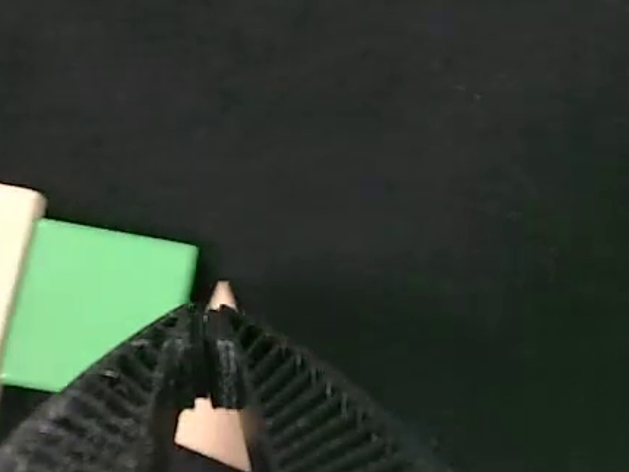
**Question:** Estimate the camera's range to the green square at column 98, row 304.
**Answer:** 0.138 m.

**Question:** Of the two, pixel column 94, row 385 and pixel column 435, row 386, which one is farther back?
**Answer:** Pixel column 435, row 386.

**Question:** What's the distance from my viewpoint to pixel column 27, row 374?
**Answer:** 0.135 m.

**Question:** Give an estimate of the distance between the green square at column 98, row 304 and pixel column 432, row 174.
**Answer:** 0.085 m.

**Question:** From where the camera sits, does pixel column 426, row 161 lie nearer than pixel column 328, row 431?
**Answer:** Nope.

**Question:** distance camera pixel column 382, row 444
**Answer:** 0.094 m.

**Question:** Can you estimate how far pixel column 94, row 385 is from pixel column 328, row 431?
**Answer:** 0.037 m.

**Question:** Give the depth of pixel column 432, row 174 relative to the camera.
**Answer:** 0.167 m.

